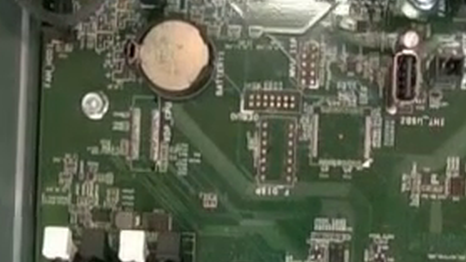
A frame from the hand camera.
<question>Is the coin battery wider than 0.9 centimetres across?
1. No
2. Yes</question>
<answer>2. Yes</answer>
<question>To end up at the coin battery, should the green board @ column 343, row 201 be nudged left or right?
1. right
2. left</question>
<answer>2. left</answer>
<question>The green board @ column 343, row 201 is the goal: which vertical direction on screen gets the coin battery there?
1. down
2. up</question>
<answer>1. down</answer>
